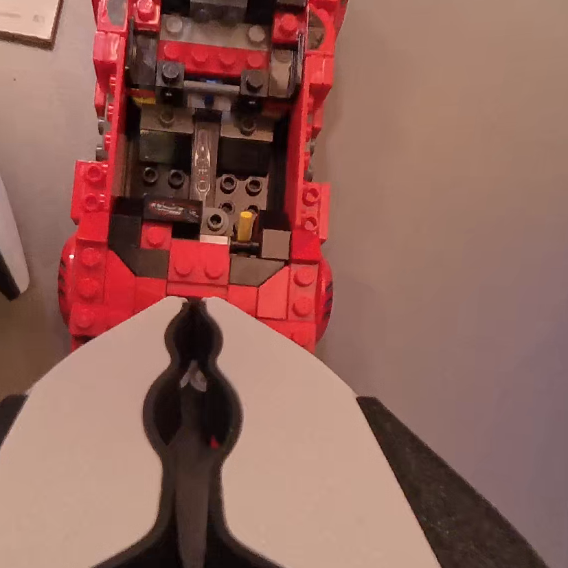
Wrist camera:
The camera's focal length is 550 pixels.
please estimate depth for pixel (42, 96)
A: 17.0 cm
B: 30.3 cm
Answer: A
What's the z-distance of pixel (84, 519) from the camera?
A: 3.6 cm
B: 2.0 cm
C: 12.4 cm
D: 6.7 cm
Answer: D
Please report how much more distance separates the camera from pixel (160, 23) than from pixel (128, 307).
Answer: 2.3 cm
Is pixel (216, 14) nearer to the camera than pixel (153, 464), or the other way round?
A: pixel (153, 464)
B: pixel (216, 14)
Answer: A
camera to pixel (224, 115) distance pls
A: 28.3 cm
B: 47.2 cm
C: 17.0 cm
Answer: C
